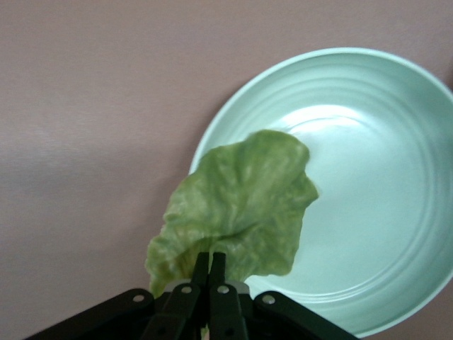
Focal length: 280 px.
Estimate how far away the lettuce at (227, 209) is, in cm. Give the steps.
Real span ≈ 9.9 cm
Edge pixels: (164, 221), (317, 194)
Apparent span = √((317 − 164)² + (221 − 194)²) = 155 px
Depth = focal length × real span ÷ apparent span = 280 × 9.9 ÷ 155 = 17.9 cm
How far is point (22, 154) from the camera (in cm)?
18.6
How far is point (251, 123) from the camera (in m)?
0.182
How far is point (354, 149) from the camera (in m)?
0.191
